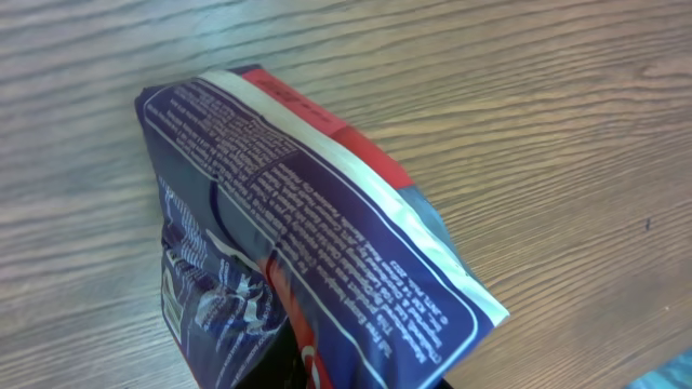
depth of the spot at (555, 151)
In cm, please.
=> 30.9
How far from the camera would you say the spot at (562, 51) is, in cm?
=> 28.3
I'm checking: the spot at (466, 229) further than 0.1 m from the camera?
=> Yes
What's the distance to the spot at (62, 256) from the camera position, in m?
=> 0.194
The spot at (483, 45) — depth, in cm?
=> 25.5
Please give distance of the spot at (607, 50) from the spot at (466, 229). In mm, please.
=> 198
